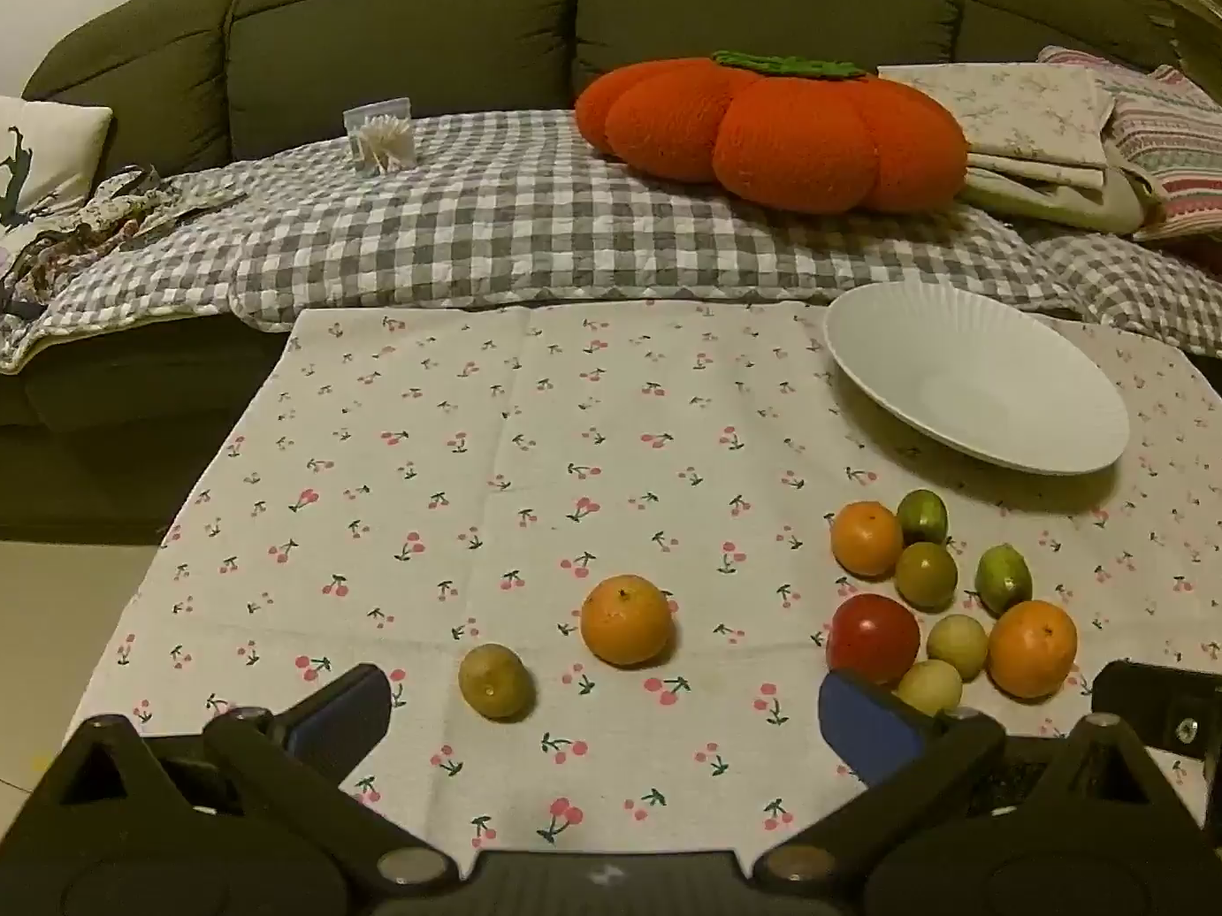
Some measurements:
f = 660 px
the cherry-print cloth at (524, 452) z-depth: 36 cm.
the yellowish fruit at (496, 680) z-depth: 24 cm.
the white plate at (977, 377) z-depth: 40 cm.
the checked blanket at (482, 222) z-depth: 47 cm.
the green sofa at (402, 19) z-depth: 74 cm.
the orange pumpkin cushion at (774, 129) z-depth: 41 cm.
